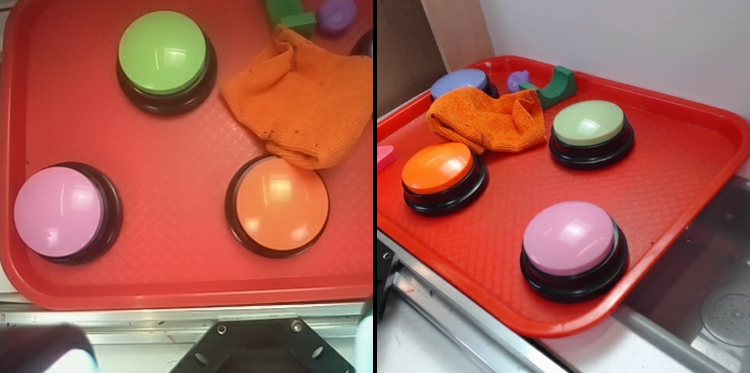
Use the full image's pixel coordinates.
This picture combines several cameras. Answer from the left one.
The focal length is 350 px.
Query: At what distance from the camera does the pink-domed button at (63, 211) appear?
Result: 26 cm
Query: How wide is the orange button at (279, 205), so I know how far to open the claw?
Result: 8 cm
Query: Give the 3D distance separating the pink-domed button at (63, 211) and the orange button at (279, 205).
Result: 16 cm
Query: What's the z-distance of the red tray at (50, 270) from the camera?
Result: 29 cm
